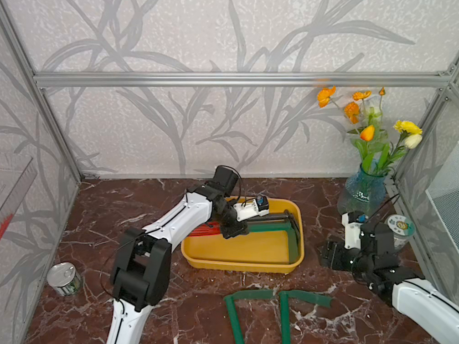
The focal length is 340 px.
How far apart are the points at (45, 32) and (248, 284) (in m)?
0.871
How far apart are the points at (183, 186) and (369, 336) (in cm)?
74.8
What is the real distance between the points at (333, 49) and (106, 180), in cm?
86.8
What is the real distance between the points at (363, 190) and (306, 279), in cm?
32.9
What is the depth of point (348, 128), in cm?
111.8
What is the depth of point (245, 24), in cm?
87.4
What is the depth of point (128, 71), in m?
0.962
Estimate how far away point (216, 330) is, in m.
0.877
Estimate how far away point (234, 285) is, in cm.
95.8
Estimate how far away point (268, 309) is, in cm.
91.8
